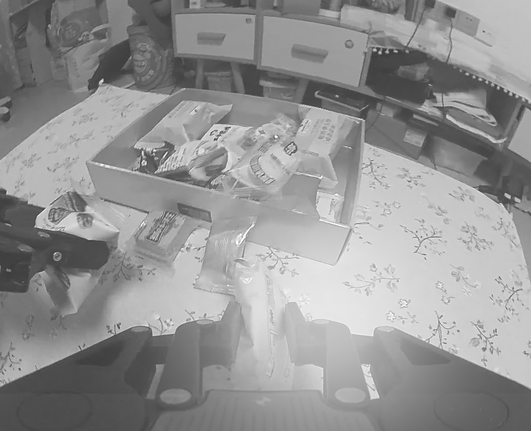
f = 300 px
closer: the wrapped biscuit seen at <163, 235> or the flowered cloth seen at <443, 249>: the wrapped biscuit
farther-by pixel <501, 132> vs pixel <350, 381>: 26.5 inches
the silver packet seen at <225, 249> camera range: 8.4 inches
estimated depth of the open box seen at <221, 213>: 9.3 inches
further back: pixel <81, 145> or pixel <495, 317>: pixel <81, 145>
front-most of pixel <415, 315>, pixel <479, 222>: pixel <415, 315>
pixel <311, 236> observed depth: 8.8 inches
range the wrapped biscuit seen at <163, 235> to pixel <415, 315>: 8.4 inches
